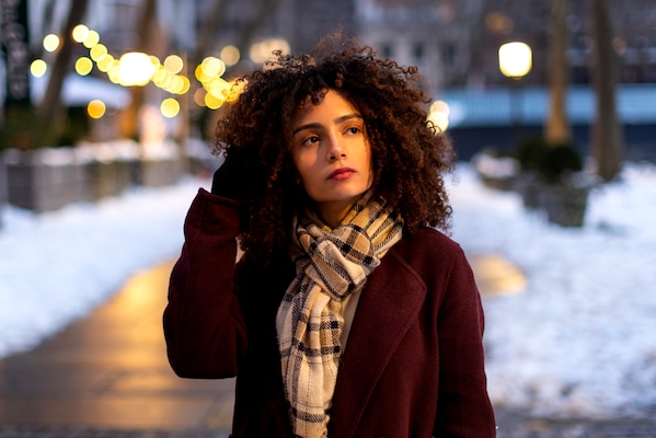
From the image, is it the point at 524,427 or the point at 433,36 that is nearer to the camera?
the point at 524,427

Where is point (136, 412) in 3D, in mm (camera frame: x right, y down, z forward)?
(-1206, 1216, 5785)

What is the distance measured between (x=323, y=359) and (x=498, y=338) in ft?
17.7

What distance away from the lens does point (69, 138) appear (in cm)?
2066

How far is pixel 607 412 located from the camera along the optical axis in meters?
5.62

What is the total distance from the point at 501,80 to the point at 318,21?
1489 centimetres

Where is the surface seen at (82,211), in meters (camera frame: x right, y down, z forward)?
(-5.18, -0.15, 19.42)

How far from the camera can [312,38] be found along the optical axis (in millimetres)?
50148

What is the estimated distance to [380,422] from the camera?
6.82 feet

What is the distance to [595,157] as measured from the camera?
19.8m

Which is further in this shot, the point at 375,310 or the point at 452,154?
the point at 452,154

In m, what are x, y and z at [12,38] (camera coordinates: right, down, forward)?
(-5.54, -3.16, 16.16)

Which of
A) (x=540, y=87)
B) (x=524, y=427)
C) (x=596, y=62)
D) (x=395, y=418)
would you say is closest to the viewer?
(x=395, y=418)

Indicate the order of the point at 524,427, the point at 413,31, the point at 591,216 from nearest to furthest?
the point at 524,427, the point at 591,216, the point at 413,31

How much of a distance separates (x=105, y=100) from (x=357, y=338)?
33.5 m

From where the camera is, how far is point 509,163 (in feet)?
93.6

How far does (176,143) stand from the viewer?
122 feet

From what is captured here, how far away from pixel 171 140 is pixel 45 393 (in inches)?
1769

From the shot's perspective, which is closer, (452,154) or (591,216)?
(452,154)

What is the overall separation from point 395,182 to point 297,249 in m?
0.30

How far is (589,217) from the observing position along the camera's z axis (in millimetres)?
15214

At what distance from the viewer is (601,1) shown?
17.8m

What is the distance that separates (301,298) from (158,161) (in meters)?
28.6
